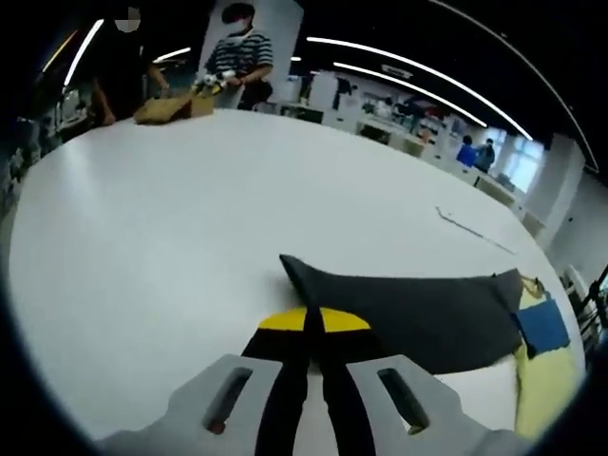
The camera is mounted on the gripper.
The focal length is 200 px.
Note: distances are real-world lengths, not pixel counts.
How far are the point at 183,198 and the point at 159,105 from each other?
72.4 cm
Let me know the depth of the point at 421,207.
37.3 cm
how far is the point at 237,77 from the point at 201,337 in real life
134.9 cm
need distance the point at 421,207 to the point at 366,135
436.0 cm
